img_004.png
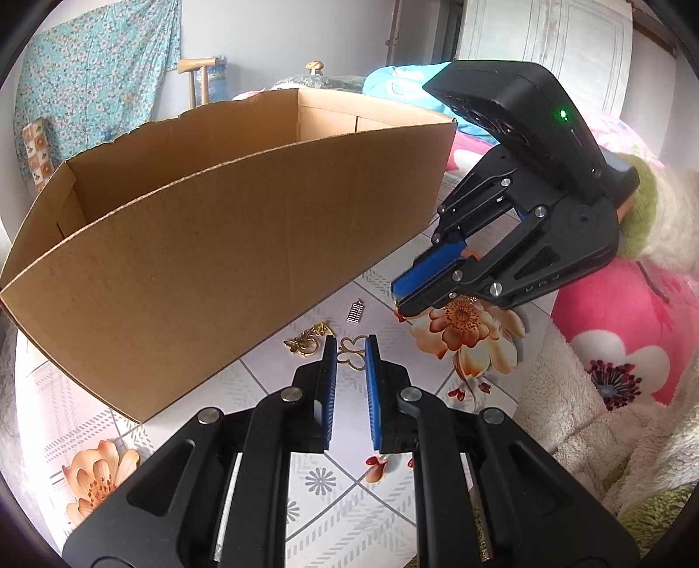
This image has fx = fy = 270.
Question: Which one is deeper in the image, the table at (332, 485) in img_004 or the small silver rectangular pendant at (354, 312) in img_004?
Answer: small silver rectangular pendant

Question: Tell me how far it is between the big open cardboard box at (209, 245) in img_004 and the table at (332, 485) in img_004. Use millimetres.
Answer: 129

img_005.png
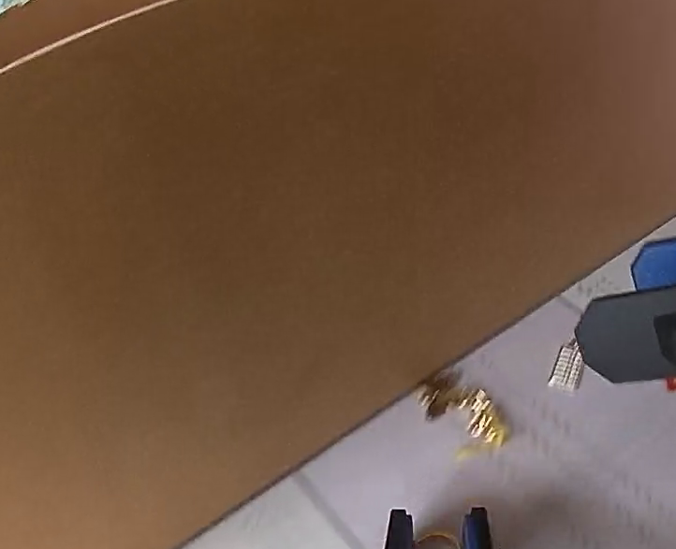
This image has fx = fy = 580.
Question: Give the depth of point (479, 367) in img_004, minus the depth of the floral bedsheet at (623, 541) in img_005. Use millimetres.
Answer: 47

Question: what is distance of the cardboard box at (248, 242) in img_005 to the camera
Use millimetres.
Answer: 103

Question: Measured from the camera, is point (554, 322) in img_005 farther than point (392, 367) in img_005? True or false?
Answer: true

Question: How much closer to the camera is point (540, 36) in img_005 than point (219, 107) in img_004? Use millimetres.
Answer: 118

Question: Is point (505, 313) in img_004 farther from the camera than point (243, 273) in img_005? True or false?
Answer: true

